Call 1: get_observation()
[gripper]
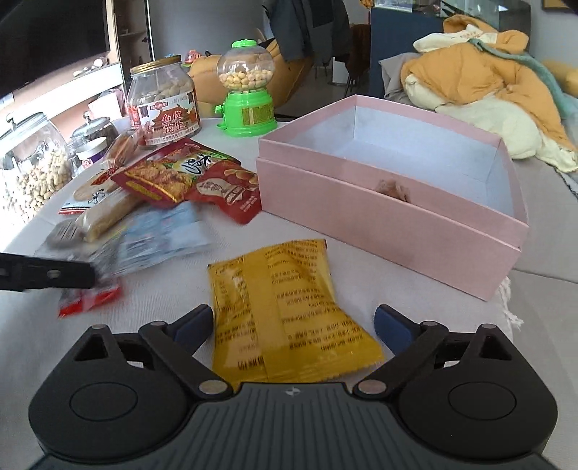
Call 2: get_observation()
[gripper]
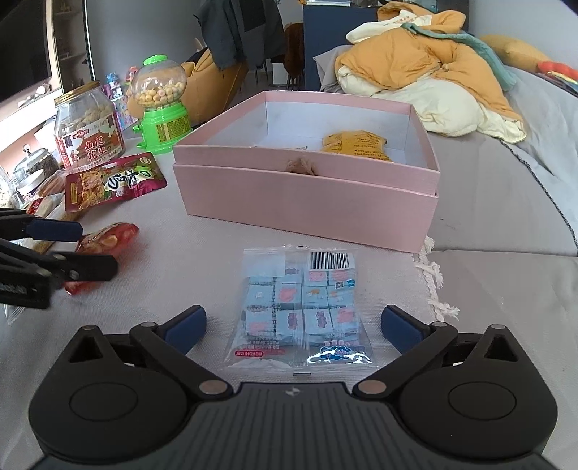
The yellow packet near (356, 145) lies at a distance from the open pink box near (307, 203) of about 12.5 centimeters.
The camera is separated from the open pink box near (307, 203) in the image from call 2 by 18.3 centimeters.
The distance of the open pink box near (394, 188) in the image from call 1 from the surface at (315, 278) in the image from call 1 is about 7.1 centimeters.
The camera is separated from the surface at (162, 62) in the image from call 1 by 30.3 centimeters.
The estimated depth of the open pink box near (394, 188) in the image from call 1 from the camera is 15.2 centimeters.
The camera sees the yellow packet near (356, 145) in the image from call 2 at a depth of 26.5 centimeters.
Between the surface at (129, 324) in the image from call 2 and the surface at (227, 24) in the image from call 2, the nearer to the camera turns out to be the surface at (129, 324) in the image from call 2.
